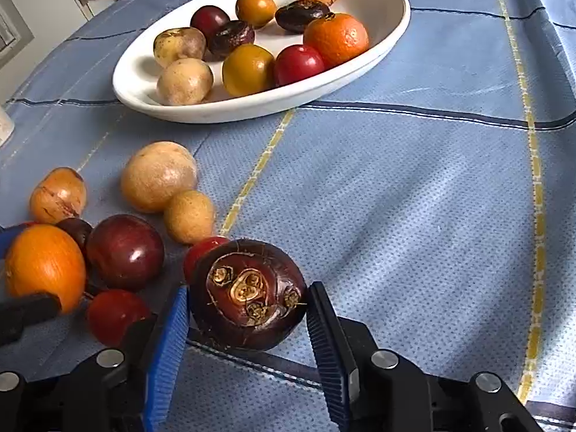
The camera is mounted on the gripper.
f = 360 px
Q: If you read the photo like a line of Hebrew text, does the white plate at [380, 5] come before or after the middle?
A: before
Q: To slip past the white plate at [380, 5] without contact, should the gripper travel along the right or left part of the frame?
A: left
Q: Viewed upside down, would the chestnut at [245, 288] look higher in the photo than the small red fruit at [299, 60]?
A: yes
